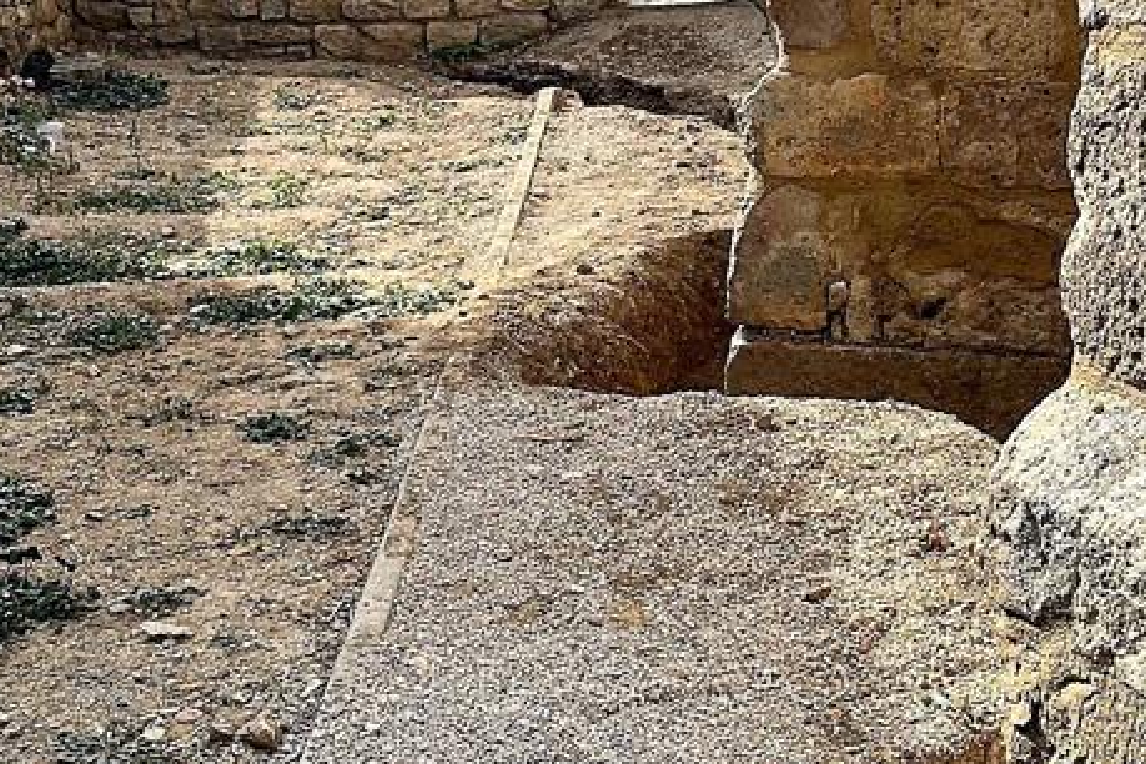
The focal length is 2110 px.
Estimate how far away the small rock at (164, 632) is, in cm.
473.0
